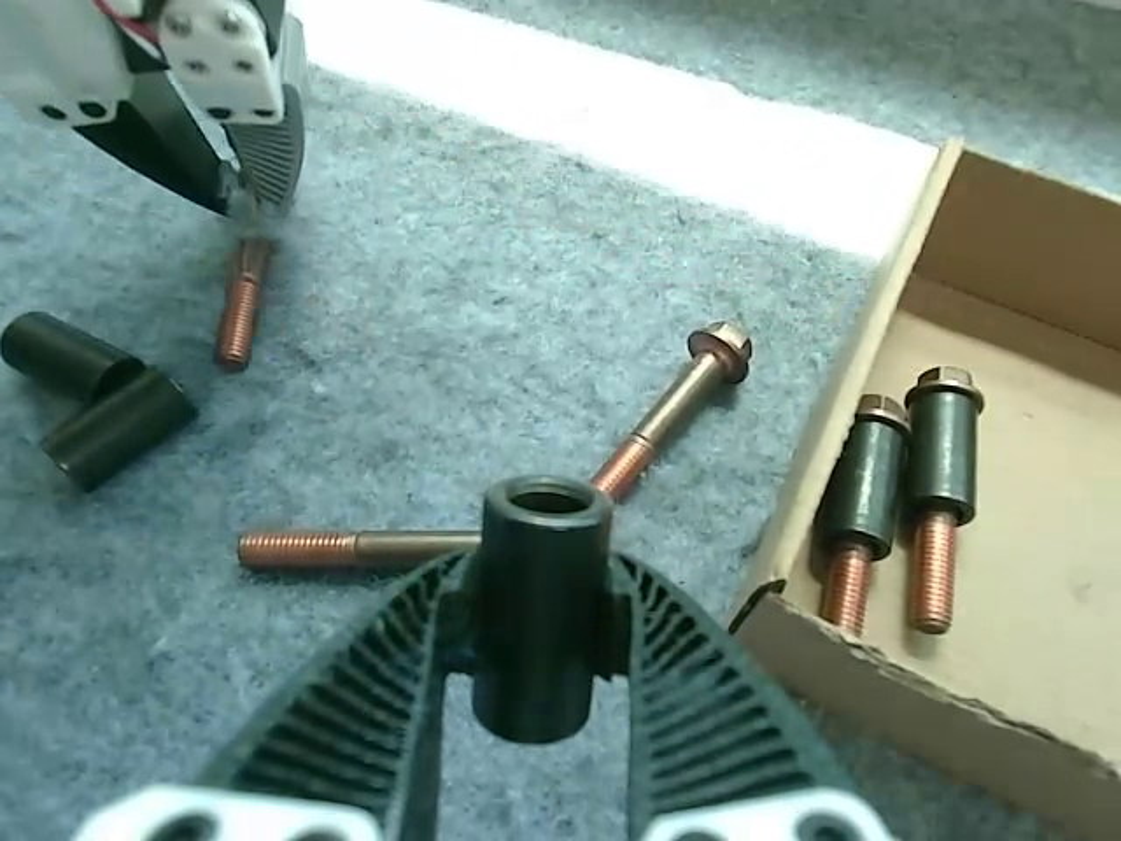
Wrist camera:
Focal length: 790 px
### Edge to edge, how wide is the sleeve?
2.2 cm.

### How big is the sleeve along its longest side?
4.1 cm.

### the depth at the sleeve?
11.6 cm.

